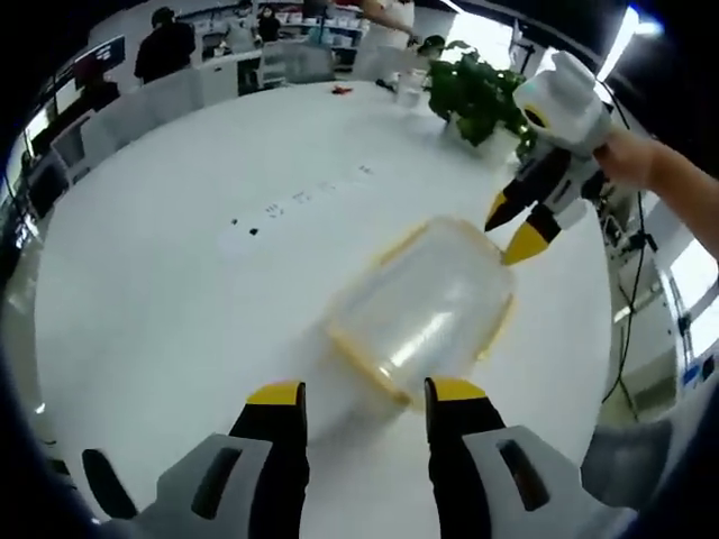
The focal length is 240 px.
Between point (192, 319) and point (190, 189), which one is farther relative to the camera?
point (190, 189)

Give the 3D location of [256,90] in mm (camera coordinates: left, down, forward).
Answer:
(1133, -1863, 1758)

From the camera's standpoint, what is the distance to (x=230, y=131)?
388 mm

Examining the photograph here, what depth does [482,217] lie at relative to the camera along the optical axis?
0.368 metres

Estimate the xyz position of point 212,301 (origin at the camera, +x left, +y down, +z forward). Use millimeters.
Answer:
(153, 32, 202)

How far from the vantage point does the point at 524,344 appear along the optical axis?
24.6 cm

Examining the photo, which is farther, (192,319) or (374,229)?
(374,229)

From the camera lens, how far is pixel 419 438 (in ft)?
0.563

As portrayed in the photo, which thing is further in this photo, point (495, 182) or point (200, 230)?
point (495, 182)

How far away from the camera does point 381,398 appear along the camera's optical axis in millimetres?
188

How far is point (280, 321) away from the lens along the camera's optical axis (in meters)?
0.208

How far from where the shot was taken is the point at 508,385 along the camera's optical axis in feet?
0.697

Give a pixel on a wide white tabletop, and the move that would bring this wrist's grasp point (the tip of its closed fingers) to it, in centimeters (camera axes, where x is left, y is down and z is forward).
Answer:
(170, 258), offset (23.0, -6.3, 8.8)

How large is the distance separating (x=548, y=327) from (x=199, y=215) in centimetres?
51.7

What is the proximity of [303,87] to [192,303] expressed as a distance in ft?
2.686

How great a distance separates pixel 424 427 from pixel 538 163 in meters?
0.280

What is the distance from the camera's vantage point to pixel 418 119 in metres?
0.593

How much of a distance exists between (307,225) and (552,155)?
286 millimetres

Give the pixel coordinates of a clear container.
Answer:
(426, 304)
